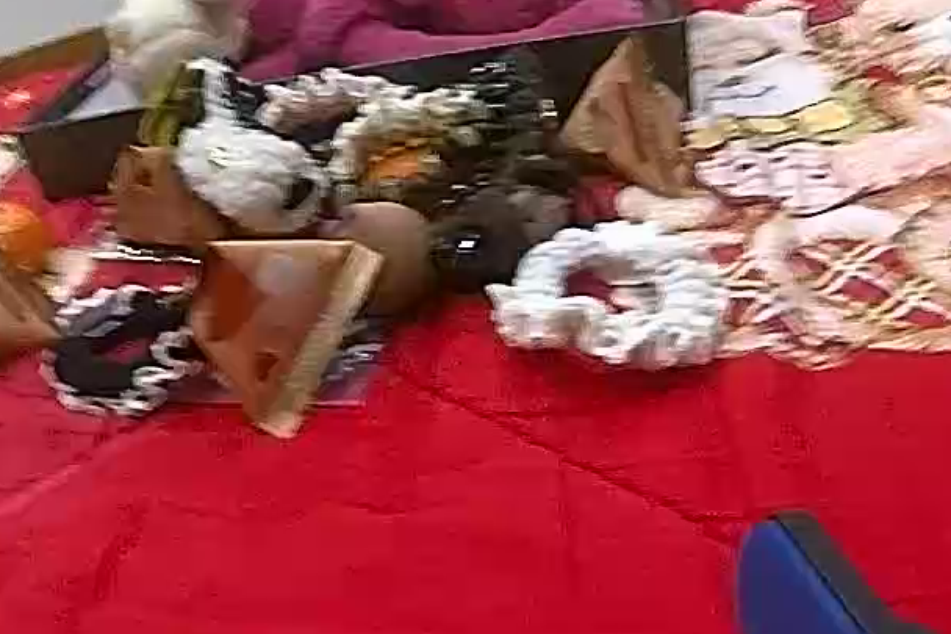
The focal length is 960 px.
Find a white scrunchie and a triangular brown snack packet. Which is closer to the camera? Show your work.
White scrunchie: pixel (537, 315), depth: about 24.1 cm
Triangular brown snack packet: pixel (276, 307), depth: about 26.7 cm
Compare the depths: 24.1 < 26.7
Closer: white scrunchie
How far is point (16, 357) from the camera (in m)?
0.335
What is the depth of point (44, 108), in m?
0.474
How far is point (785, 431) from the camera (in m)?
0.206
